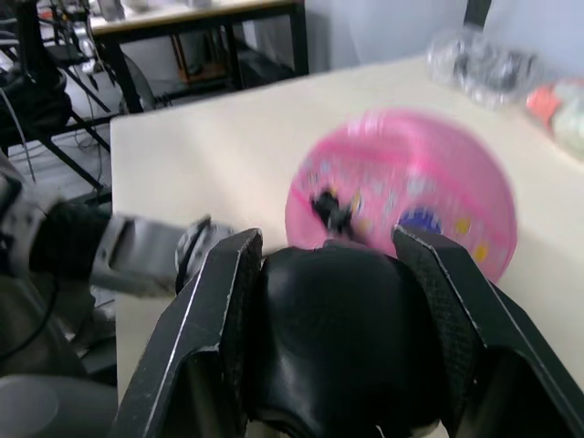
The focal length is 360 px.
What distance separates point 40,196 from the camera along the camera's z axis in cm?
26.3

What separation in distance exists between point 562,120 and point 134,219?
0.574 metres

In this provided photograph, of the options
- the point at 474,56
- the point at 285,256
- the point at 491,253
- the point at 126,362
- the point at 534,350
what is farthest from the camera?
the point at 474,56

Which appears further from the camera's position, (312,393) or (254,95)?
(254,95)

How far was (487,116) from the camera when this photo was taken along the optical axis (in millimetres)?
604

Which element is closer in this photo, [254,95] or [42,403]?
[42,403]

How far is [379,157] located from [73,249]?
0.237 m

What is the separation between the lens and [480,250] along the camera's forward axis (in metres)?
0.233

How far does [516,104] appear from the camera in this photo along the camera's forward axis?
1.973ft

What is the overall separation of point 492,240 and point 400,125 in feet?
0.332

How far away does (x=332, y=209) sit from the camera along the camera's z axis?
0.776 feet

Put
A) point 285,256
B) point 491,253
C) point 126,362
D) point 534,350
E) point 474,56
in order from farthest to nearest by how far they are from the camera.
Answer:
point 474,56
point 126,362
point 491,253
point 285,256
point 534,350

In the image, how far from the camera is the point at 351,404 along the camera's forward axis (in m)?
0.060

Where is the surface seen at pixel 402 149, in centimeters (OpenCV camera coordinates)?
(7.7, -4.6, 23.9)

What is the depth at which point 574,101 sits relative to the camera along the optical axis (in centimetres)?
50.0

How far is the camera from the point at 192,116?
0.698 metres

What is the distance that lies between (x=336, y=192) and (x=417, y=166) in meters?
0.056

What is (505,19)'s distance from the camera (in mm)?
818

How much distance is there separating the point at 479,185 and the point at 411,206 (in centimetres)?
4.9

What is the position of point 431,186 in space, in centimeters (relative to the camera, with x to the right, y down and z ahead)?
(9.1, -2.0, 22.5)

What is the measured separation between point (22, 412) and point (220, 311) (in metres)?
0.407

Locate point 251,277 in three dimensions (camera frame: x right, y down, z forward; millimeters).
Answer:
(-8, 14, 81)

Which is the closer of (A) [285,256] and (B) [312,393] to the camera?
(B) [312,393]
